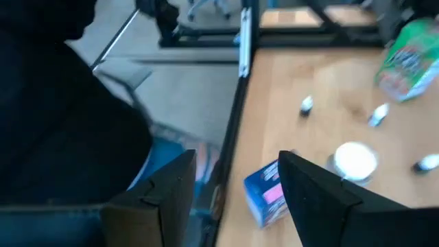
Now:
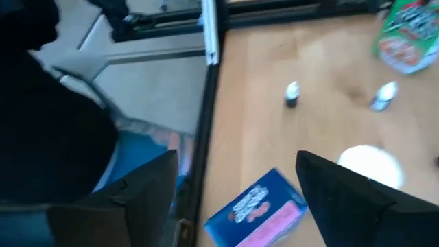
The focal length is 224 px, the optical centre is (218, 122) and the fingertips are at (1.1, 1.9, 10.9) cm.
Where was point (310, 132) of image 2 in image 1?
[317, 138]
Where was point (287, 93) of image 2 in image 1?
[302, 105]
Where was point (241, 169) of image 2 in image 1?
[262, 159]
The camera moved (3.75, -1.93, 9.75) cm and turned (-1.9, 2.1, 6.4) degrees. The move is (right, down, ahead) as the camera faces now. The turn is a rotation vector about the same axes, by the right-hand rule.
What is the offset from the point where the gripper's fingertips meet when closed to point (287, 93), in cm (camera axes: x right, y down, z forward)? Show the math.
Match in image 1: (302, 105)
Lens distortion: small
Without the rotation = (302, 105) rotated by (1.9, -2.1, -6.4) degrees = (290, 89)
Shift in y = 89 − 93 = -4 px, too small to triangulate
Depth ≈ 33.4 cm
Right of the camera = (x − centre x) × depth ÷ focal length = (287 − 218) × 33.4 ÷ 224 = 10.3 cm
Down from the camera = (y − centre y) × depth ÷ focal length = (93 − 122) × 33.4 ÷ 224 = -4.3 cm
Offset = (right, down, depth) − fingertips = (10.3, -4.3, 33.4) − (1.1, 1.9, 10.9) = (9.2, -6.2, 22.5) cm
Between the fingers? no
